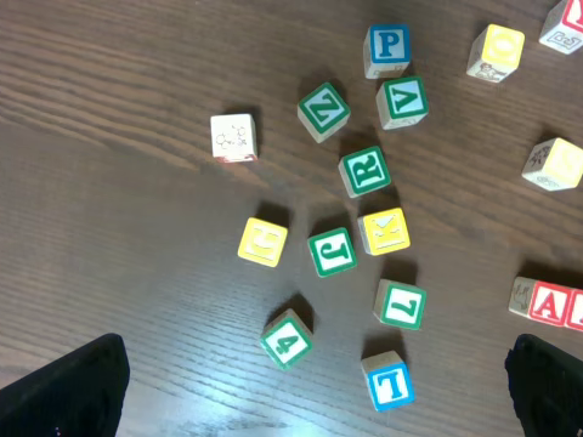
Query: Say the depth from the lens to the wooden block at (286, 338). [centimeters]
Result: Around 29 centimeters
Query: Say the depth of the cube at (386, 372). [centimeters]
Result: Around 29 centimeters
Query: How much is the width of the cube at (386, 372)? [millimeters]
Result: Around 30 millimeters
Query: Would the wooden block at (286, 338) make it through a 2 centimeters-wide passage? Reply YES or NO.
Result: NO
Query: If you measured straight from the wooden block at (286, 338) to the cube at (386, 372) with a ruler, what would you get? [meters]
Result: Around 0.08 meters
